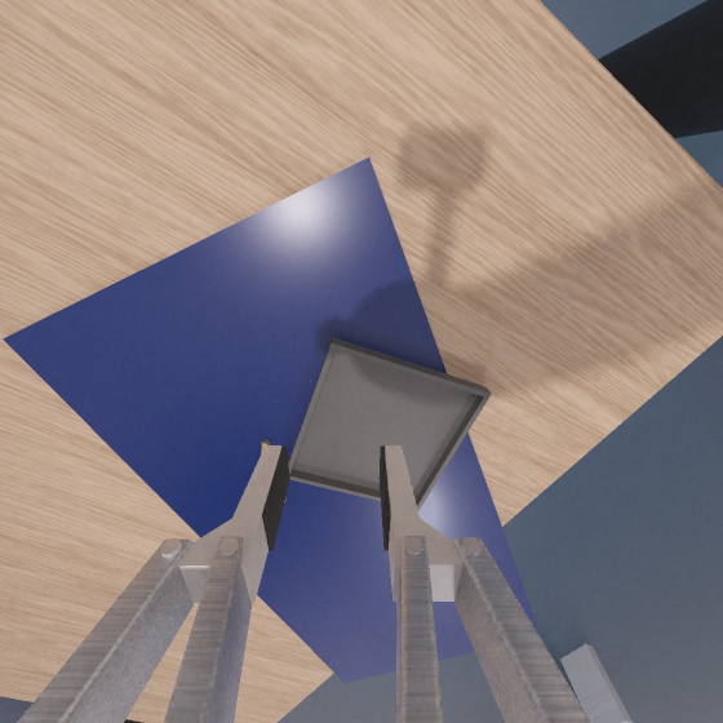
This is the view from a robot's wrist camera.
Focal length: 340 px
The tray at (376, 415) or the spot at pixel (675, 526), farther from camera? spot at pixel (675, 526)
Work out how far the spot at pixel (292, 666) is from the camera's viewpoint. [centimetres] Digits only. 54.9
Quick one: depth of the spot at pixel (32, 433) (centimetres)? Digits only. 33.0
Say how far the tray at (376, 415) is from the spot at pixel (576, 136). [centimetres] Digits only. 26.3
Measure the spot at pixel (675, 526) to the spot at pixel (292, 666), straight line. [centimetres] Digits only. 177.7
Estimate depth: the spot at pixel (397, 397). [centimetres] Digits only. 31.7
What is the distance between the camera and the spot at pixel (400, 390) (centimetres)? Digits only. 31.4
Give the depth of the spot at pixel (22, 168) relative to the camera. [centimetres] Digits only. 23.2
